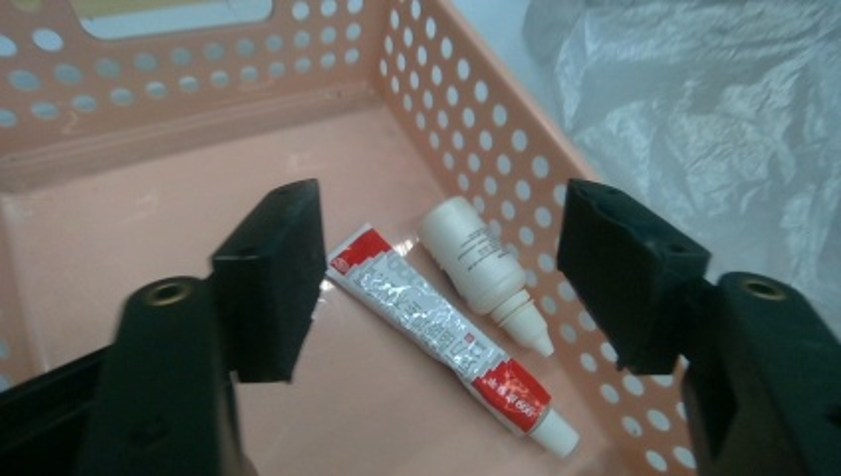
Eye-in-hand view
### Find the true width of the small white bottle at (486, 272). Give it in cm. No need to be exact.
roughly 3 cm

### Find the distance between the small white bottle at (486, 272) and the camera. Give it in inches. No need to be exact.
roughly 7 in

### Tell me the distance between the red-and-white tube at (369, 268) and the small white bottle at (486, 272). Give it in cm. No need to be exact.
roughly 5 cm

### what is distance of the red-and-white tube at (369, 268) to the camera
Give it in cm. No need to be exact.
roughly 20 cm

